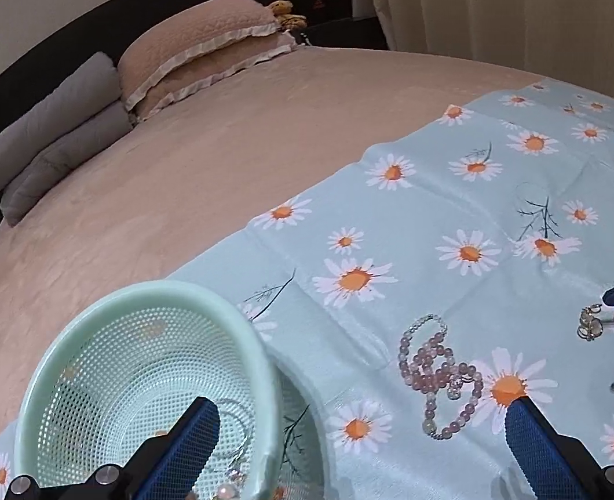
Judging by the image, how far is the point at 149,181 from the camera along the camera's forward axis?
61.7cm

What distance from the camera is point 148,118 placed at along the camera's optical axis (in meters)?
1.17

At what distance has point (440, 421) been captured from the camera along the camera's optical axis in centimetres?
19.0

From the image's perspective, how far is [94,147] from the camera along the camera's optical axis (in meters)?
1.08

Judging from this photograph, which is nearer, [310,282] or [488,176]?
[310,282]

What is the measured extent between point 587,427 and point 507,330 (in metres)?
0.09

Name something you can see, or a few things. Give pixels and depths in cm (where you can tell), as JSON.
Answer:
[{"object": "pink bead necklace", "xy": [434, 372]}, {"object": "beige bed", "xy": [246, 143], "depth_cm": 59.7}, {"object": "daisy-print cloth", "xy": [420, 201], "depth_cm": 35.0}, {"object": "mint green mesh basket", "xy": [130, 297]}]

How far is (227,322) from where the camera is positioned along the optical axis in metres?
0.20

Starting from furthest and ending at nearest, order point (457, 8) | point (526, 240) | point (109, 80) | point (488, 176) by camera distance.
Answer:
point (457, 8), point (109, 80), point (488, 176), point (526, 240)

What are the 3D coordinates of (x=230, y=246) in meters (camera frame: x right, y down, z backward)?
(-0.081, -0.005, -0.375)

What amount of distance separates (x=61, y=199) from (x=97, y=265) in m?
0.58

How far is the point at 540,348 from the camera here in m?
0.20

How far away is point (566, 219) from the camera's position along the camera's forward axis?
28.1 cm

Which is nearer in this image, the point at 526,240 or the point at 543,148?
the point at 526,240

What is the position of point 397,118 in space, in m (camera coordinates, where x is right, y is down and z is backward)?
(0.131, -0.206, -0.513)

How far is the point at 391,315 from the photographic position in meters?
0.26

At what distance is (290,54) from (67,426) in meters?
1.34

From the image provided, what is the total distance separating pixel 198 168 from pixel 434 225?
0.41 m
